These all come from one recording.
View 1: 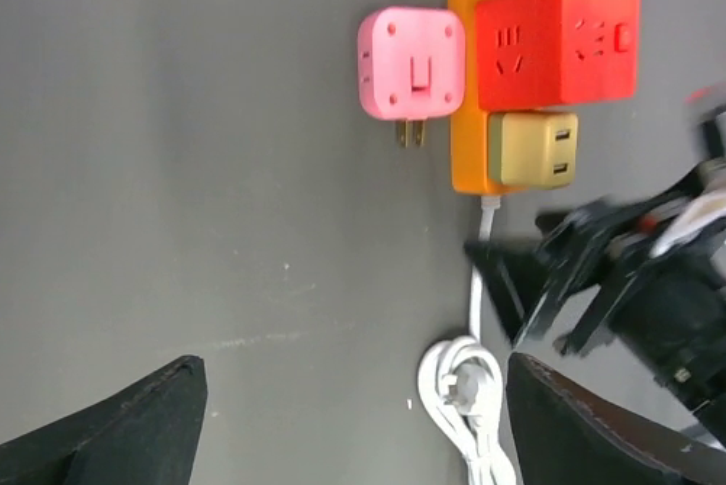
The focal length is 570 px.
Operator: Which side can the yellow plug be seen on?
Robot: right
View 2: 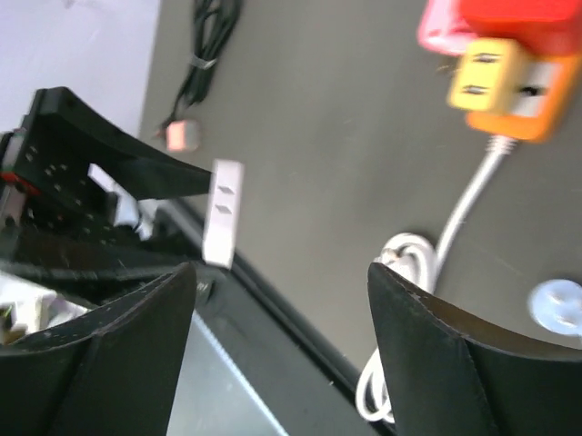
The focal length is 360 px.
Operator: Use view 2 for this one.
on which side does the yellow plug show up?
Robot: right
